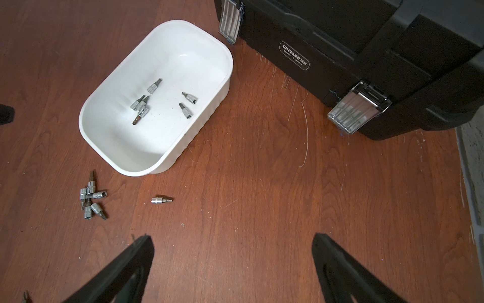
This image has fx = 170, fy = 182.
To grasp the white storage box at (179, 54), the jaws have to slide left.
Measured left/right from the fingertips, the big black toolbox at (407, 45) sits 16.7 cm to the right.
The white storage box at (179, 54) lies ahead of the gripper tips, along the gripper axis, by 33.0 cm.
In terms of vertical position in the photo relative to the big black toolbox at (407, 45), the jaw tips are further down.
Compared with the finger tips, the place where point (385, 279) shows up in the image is lower.
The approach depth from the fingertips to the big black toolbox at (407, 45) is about 12.9 cm.
